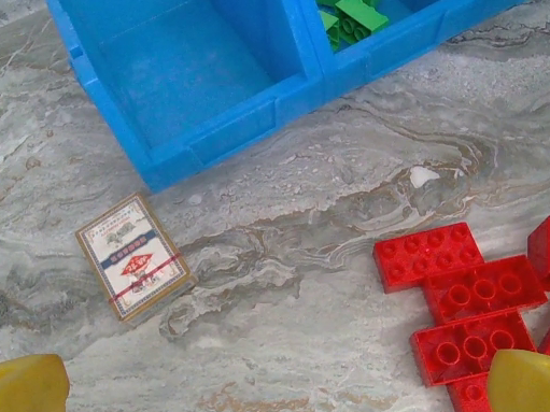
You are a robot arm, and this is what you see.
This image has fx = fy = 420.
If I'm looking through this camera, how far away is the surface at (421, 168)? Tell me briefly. The surface at (421, 168) sits 332 mm from the camera.
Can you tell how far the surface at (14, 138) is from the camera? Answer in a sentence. The surface at (14, 138) lies at roughly 403 mm from the camera.
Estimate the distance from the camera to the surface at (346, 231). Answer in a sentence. The distance from the camera to the surface at (346, 231) is 314 mm.
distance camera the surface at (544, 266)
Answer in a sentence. From the viewpoint of this photo, the surface at (544, 266) is 260 mm away.
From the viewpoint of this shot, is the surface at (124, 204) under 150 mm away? no
